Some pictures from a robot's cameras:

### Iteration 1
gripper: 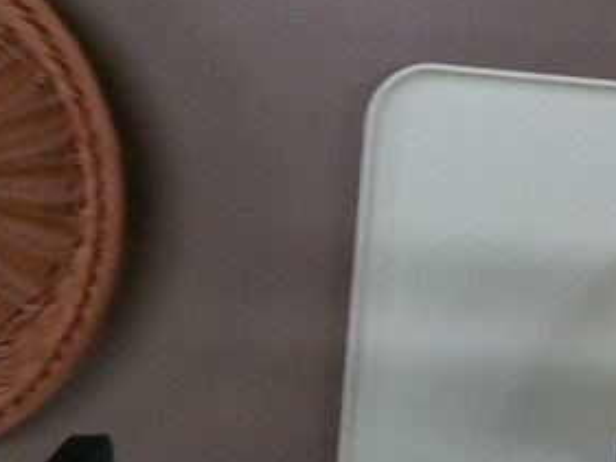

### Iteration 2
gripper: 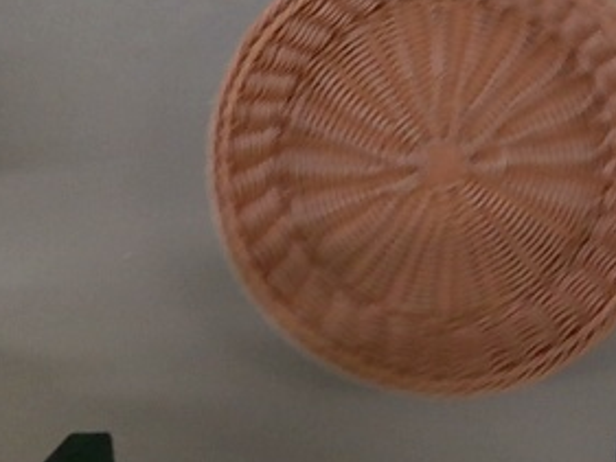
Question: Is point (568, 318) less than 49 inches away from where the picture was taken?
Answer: yes

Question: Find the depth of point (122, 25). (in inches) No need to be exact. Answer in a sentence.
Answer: It's 23 inches away.

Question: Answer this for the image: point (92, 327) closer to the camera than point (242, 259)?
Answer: no

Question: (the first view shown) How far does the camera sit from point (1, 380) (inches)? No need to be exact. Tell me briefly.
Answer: About 19 inches from the camera.

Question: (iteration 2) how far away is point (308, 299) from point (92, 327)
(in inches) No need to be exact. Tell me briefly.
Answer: Close to 7 inches.

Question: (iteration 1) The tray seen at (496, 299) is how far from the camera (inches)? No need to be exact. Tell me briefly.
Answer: Roughly 18 inches.

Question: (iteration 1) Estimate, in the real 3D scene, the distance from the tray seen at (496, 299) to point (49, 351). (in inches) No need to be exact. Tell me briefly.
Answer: About 9 inches.

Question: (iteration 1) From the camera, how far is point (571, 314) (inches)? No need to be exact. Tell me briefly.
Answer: Somewhere near 18 inches.

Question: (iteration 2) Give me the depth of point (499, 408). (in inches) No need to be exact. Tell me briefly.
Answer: Roughly 24 inches from the viewpoint.

